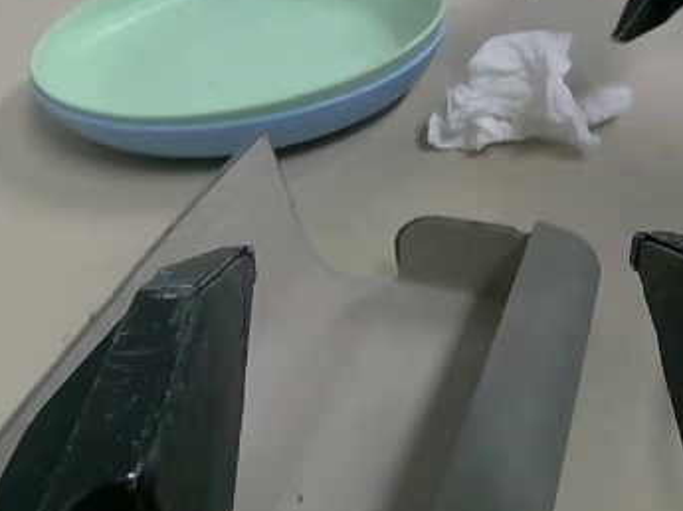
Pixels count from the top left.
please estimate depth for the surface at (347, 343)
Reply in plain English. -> Approximately 21.1 centimeters.
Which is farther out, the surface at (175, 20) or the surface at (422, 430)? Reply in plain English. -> The surface at (175, 20) is deeper.
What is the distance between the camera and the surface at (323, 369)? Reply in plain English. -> Its depth is about 20.5 centimeters.
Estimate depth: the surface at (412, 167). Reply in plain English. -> The camera is 28.0 centimeters from the surface at (412, 167).
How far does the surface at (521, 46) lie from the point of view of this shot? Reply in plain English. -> Maybe 27.6 centimeters.
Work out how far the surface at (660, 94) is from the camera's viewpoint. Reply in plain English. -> 30.3 centimeters, roughly.
